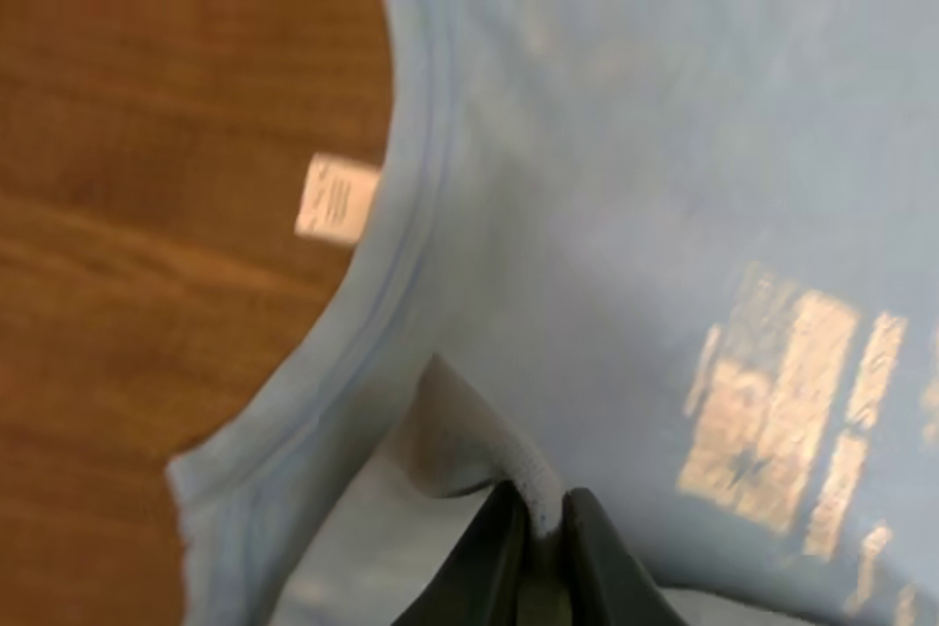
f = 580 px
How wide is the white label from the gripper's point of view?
2.3 cm
